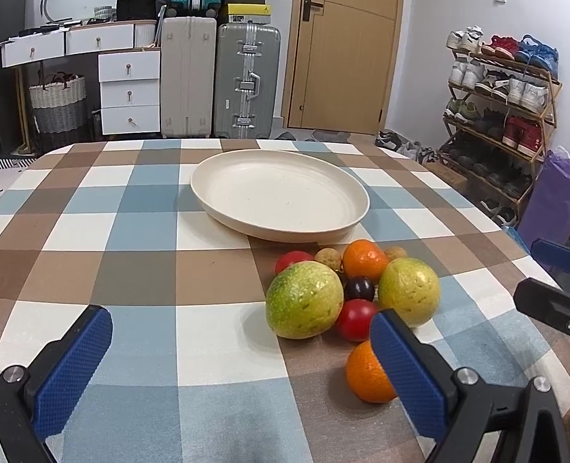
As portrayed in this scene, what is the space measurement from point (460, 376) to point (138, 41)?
7.395ft

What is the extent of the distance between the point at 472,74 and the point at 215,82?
6.114 ft

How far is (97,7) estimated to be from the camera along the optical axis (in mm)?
1755

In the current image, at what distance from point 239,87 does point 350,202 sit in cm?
191.8

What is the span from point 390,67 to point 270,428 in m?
3.753

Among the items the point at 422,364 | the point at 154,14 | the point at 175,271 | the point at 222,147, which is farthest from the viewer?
the point at 154,14

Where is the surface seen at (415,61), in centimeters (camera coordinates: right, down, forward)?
(150.3, -182.4, 282.4)

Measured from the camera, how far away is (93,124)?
196.2cm

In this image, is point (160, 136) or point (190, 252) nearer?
point (190, 252)

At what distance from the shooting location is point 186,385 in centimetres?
17.5

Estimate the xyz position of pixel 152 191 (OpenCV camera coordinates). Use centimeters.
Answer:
(-16.9, -5.1, 37.1)

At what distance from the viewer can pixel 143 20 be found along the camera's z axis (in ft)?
5.054

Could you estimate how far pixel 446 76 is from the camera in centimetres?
239.9

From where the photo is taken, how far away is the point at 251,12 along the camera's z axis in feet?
6.084

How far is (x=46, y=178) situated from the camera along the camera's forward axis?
0.358 m

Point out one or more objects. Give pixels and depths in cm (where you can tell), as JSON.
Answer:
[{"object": "cream plate", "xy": [281, 196], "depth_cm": 40.6}, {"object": "large green-yellow guava", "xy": [304, 298]}, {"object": "checked tablecloth", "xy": [147, 266], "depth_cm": 26.1}, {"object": "dark plum", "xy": [359, 289]}, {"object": "separate orange", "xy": [367, 374], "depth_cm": 17.0}, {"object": "small brown longan", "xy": [330, 257]}]

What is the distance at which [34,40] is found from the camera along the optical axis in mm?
1287

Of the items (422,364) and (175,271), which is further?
(175,271)
